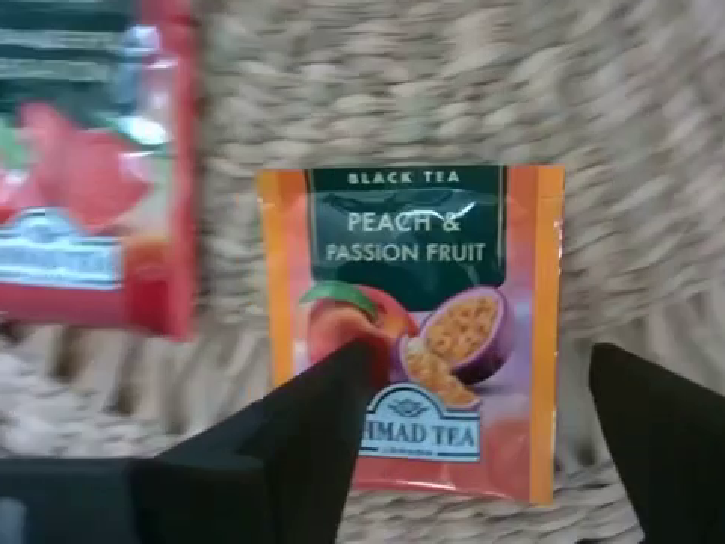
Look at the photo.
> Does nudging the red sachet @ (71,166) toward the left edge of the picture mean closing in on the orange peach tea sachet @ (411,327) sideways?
no
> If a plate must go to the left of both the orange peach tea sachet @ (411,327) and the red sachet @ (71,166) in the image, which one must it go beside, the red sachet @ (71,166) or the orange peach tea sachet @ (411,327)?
the red sachet
